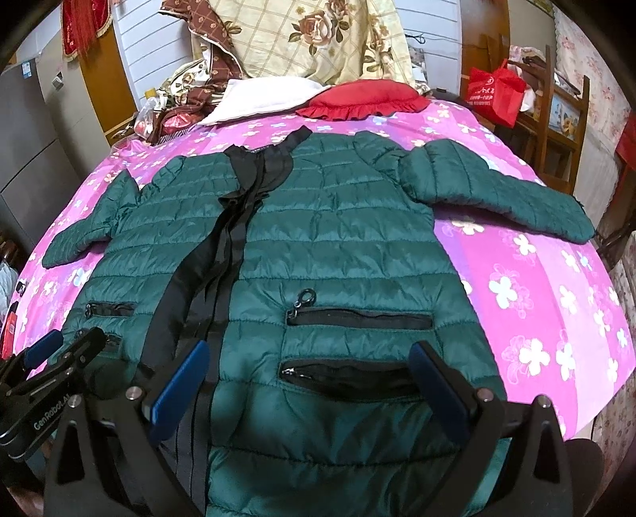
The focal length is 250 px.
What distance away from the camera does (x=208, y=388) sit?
0.145 m

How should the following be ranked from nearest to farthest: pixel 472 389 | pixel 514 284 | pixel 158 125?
pixel 472 389 → pixel 514 284 → pixel 158 125

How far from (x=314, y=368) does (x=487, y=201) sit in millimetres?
263

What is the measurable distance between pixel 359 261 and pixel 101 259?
1.148 ft

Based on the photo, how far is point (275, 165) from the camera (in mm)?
340

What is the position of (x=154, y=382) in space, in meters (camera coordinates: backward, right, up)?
(-0.070, -0.056, -0.041)

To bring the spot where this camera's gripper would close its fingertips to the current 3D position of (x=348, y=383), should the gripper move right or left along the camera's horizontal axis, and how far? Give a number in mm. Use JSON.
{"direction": "right", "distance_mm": 25}

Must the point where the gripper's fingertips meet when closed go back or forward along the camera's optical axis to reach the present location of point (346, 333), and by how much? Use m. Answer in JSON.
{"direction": "forward", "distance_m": 0.035}

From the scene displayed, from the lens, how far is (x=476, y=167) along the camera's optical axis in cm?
24.3

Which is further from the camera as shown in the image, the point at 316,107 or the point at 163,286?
the point at 316,107

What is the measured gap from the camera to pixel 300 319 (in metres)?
0.177

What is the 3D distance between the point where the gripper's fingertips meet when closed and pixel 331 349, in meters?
0.037

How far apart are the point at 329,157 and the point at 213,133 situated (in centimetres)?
48.0

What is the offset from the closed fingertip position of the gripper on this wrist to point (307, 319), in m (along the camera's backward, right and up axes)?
(-0.046, -0.001, 0.001)

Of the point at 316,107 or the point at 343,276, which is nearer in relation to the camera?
the point at 343,276

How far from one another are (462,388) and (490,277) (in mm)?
201

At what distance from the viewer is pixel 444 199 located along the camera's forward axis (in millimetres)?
232

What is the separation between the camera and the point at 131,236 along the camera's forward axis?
0.907 feet

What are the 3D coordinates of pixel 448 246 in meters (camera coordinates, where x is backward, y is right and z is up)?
(-0.239, 0.158, 0.028)

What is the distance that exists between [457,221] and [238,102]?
73.3 centimetres

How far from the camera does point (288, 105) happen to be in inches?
23.83

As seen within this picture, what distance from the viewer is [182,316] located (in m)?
0.188

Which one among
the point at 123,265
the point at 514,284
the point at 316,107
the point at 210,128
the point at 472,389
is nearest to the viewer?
the point at 472,389

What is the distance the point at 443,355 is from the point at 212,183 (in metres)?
0.368

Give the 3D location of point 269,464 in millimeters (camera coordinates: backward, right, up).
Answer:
(-111, -22, -115)

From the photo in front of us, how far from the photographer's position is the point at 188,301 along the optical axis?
7.75 inches

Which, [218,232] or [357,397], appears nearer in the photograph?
[357,397]
